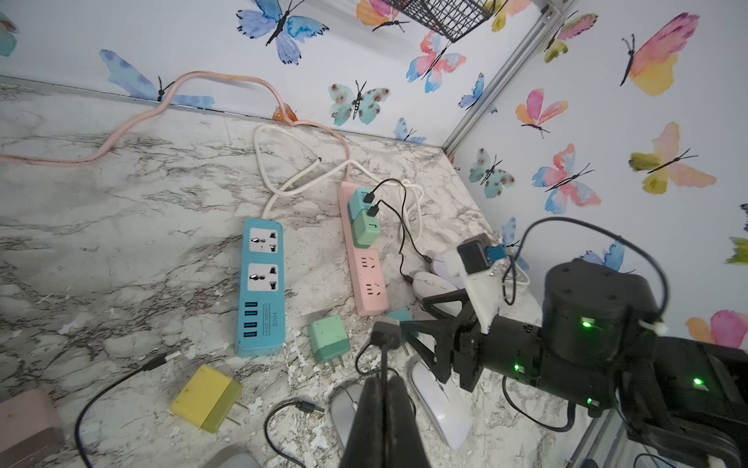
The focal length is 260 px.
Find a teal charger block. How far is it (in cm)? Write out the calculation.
Position in the image: (328, 337)
Edge pixels: (311, 345), (346, 331)
Apparent span = √((346 - 311)² + (345 - 331)²) = 38 px
Real span ≈ 4.4 cm
Distance from the camera = focal length · real span / apparent span = 260 · 4.4 / 38 = 30.1 cm
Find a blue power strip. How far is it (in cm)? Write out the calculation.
Position in the image: (261, 324)
Edge pixels: (259, 355), (268, 220)
Apparent span = √((268 - 259)² + (355 - 220)²) = 135 px
Real span ≈ 16.0 cm
Distance from the camera = focal length · real span / apparent span = 260 · 16.0 / 135 = 30.8 cm
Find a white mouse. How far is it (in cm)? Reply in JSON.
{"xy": [440, 397], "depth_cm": 36.3}
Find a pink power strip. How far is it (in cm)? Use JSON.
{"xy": [372, 303], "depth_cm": 38.0}
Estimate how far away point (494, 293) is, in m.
0.275
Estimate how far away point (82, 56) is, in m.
0.352
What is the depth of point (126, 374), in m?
0.243
